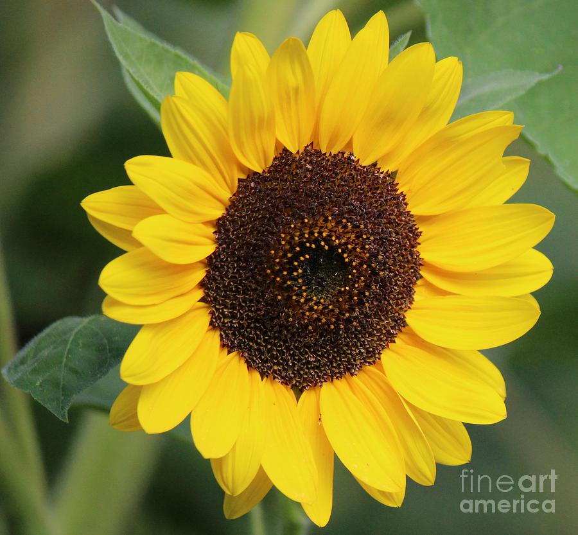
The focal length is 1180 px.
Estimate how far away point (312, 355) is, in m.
0.333
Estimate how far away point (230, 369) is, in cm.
32.0
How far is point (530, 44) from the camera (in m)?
0.389
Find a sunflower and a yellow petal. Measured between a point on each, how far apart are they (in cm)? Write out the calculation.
Sunflower: pixel (321, 268), depth ≈ 33.5 cm
Yellow petal: pixel (354, 84), depth ≈ 31.1 cm
Gap across the image ≈ 4.9 cm
Depth gap = 33.5 − 31.1 = 2.4 cm
Distance = √(gap across the image² + depth gap²) = √(4.9² + 2.4²) = 5.5 cm
